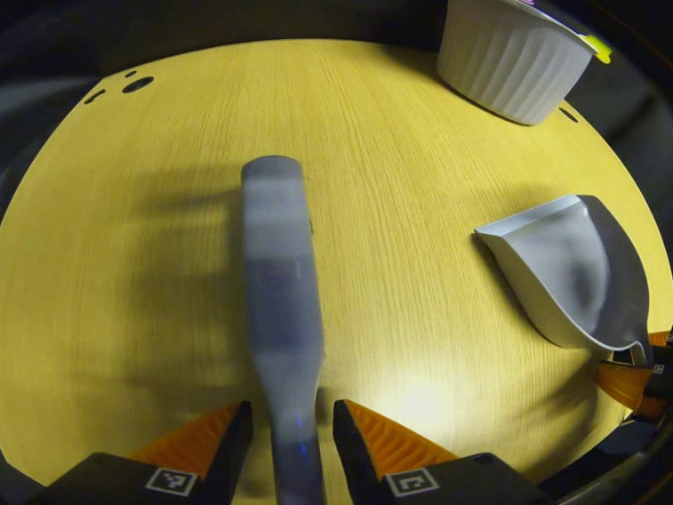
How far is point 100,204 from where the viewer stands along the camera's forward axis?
0.525 ft

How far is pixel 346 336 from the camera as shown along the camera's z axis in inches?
5.86

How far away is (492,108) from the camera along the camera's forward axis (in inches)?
9.80

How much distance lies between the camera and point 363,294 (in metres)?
0.159

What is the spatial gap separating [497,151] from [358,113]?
5.43 inches

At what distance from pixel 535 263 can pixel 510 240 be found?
0.093ft

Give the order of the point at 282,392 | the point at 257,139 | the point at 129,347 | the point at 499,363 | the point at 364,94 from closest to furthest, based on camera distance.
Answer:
the point at 282,392, the point at 129,347, the point at 499,363, the point at 257,139, the point at 364,94

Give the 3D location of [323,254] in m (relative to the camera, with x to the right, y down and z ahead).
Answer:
(-0.008, 0.001, 0.165)

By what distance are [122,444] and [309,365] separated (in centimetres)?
14.5

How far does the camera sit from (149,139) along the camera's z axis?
7.46 inches

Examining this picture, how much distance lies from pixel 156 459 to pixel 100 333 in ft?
0.363

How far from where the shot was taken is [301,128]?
0.204 metres

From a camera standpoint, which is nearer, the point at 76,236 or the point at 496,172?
the point at 76,236

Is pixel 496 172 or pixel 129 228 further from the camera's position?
pixel 496 172

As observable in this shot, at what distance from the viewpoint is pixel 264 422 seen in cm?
12.4

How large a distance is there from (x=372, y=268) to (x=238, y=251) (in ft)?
0.260

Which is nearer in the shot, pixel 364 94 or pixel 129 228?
pixel 129 228

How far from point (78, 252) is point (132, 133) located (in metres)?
0.136

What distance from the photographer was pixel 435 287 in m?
0.167

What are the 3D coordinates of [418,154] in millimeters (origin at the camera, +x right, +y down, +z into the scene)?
(67, -89, 209)

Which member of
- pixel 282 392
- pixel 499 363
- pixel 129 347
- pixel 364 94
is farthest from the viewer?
pixel 364 94

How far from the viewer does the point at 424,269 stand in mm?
170

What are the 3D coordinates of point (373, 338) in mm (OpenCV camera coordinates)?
(22, 53, 151)
